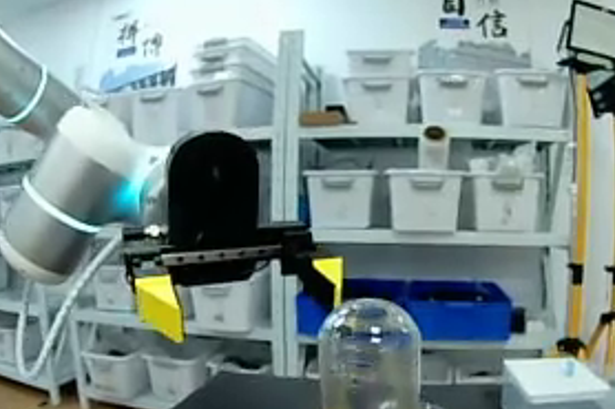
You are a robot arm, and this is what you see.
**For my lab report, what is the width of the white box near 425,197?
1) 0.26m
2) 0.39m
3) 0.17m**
1

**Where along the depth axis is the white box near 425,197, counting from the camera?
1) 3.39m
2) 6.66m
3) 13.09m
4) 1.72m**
4

